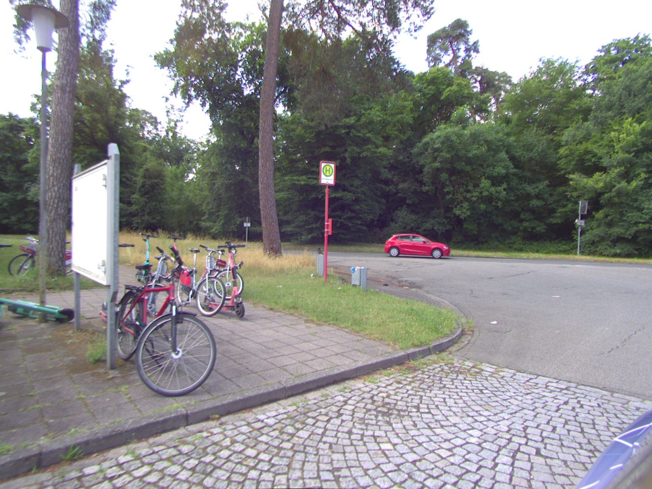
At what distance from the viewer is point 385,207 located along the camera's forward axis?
144ft

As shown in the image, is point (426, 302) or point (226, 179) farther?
point (226, 179)

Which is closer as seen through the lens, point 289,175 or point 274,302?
point 274,302

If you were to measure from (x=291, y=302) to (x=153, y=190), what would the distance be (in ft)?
132

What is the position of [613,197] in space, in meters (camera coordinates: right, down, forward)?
(24.17, -3.79, 35.57)

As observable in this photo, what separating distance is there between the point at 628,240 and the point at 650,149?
756 centimetres

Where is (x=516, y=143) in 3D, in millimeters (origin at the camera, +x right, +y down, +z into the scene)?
(19197, -9838, 41913)

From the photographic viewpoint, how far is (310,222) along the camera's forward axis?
3414 cm

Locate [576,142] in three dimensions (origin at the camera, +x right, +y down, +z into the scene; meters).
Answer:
(20.39, -8.03, 34.21)

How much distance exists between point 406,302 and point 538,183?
3502 centimetres

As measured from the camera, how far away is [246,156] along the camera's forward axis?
3580 centimetres

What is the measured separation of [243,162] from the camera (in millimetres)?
35734

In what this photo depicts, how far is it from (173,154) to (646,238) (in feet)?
212

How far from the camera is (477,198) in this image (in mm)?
40951

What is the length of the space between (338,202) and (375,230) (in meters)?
11.0

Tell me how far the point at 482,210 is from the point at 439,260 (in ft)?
62.6

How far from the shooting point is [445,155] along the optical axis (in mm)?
33875

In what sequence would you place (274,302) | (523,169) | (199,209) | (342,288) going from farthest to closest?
(199,209)
(523,169)
(342,288)
(274,302)

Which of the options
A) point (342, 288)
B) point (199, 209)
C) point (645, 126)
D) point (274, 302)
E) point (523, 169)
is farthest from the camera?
point (199, 209)

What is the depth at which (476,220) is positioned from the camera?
41.9 meters

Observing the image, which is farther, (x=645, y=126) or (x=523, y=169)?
(x=523, y=169)

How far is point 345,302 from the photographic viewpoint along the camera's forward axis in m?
8.03

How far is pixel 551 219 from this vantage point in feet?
127
